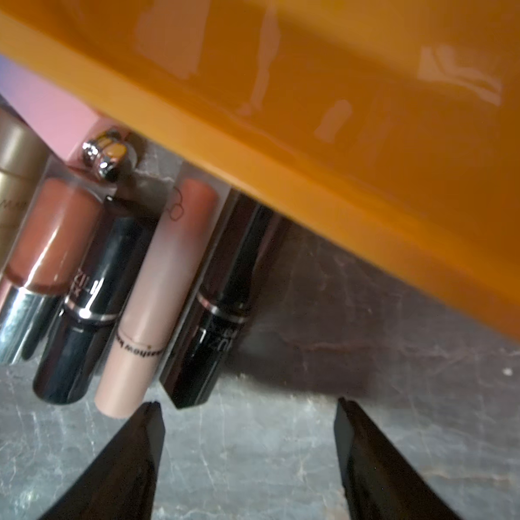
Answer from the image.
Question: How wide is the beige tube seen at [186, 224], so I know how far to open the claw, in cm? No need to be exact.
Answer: Around 2 centimeters across.

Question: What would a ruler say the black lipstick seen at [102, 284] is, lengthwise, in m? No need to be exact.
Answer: It's about 0.08 meters long.

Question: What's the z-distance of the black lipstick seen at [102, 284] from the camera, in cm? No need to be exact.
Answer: Maybe 10 centimeters.

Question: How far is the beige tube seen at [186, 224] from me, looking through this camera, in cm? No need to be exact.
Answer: The depth is 10 centimeters.

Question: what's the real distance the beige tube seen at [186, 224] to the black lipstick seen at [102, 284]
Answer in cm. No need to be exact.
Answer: Just about 4 centimeters.

